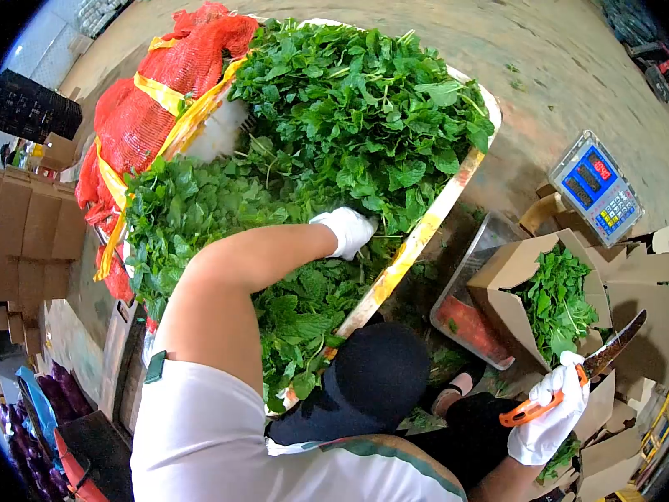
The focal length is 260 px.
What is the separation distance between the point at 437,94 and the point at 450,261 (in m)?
0.490

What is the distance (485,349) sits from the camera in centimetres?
52.2

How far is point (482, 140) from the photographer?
0.286 m

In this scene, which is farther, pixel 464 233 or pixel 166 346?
pixel 464 233

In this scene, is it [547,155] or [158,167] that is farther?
[547,155]

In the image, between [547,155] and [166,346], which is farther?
[547,155]

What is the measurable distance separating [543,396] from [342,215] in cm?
39.7

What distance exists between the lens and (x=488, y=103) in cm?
31.4

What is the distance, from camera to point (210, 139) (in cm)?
45.2

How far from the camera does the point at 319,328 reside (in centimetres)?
31.0

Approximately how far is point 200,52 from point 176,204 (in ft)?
1.145

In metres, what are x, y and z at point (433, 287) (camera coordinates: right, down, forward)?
(0.264, 0.097, 0.646)

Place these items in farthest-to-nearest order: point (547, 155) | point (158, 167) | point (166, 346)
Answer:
1. point (547, 155)
2. point (158, 167)
3. point (166, 346)

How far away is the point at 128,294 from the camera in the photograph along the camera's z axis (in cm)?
47.0

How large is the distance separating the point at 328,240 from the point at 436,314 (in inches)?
13.51

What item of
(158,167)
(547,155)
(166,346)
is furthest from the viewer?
(547,155)

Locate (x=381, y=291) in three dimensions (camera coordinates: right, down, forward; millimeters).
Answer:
(60, 52, 324)

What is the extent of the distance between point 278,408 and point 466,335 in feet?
1.554

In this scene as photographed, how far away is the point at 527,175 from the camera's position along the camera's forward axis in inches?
23.62

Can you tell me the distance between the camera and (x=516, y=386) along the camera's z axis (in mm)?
562

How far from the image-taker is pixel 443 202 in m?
0.329

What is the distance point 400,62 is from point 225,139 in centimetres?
39.5

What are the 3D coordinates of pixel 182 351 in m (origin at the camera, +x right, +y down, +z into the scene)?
(-0.100, 0.064, 0.136)
